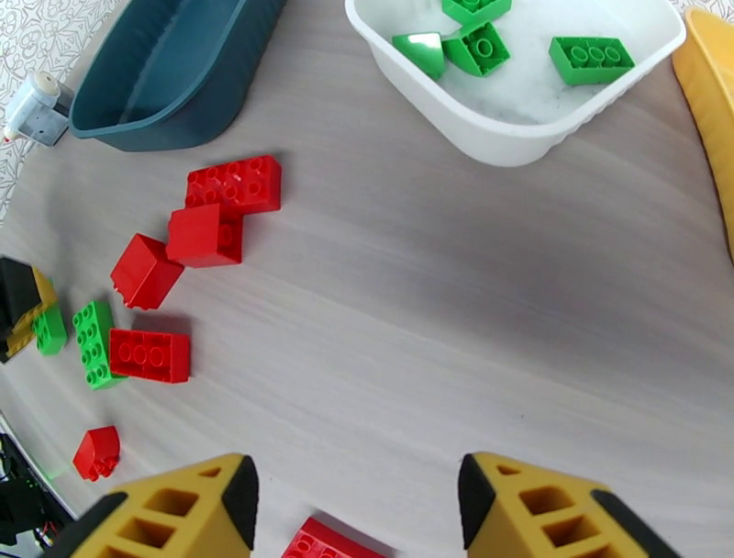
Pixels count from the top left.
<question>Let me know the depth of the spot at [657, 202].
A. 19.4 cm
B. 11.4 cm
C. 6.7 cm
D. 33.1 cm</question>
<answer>A</answer>
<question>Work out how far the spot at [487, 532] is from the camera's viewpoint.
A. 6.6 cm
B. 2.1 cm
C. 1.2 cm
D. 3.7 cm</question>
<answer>A</answer>
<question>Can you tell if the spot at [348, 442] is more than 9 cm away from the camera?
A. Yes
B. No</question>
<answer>A</answer>
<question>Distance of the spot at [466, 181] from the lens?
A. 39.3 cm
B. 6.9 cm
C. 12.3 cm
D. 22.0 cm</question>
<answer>D</answer>
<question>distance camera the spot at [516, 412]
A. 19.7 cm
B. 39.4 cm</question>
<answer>A</answer>
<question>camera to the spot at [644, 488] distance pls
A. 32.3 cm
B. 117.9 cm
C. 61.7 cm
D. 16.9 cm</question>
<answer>D</answer>
